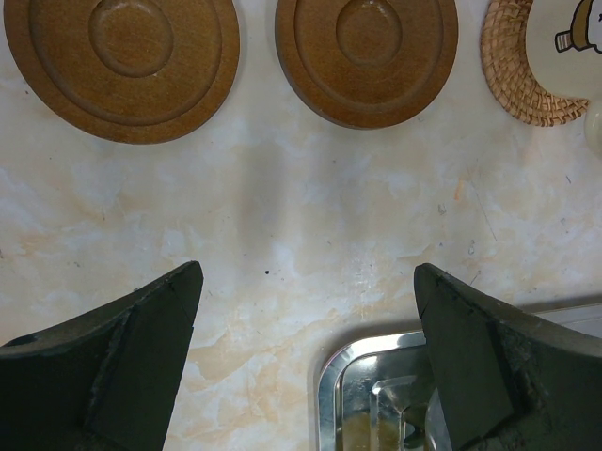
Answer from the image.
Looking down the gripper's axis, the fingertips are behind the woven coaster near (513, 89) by 5.6 inches.
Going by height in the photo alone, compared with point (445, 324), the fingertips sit higher.
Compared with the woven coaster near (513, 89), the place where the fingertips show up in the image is lower.
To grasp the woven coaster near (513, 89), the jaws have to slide right.
